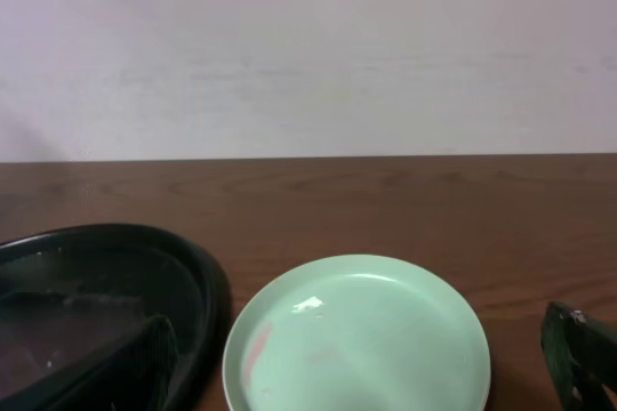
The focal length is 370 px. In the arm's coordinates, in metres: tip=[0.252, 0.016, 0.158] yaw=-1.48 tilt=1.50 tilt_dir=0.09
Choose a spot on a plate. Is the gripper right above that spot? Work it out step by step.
Plate: pixel (357, 337)
Going straight down, the gripper lands: below the image
Error right in the image ≈ -0.001 m
Error up in the image ≈ 0.140 m
Image right, in the arm's axes = (cos(yaw), sin(yaw)) = (cos(-1.48), sin(-1.48)) = (0.091, -0.996)
Image up, in the arm's axes = (-sin(yaw), cos(yaw)) = (0.996, 0.091)
Move = error right × image right + error up × image up = -0.001 × (0.091, -0.996) + 0.140 × (0.996, 0.091) = (0.139, 0.014) m
Goal = tip + move = (0.252, 0.016) + (0.139, 0.014) = (0.391, 0.030) m
Distance to move = √(0.139² + 0.014²) = 0.140 m
Lined up (within 0.02 m)? 0.140 ≥ 0.02, so no
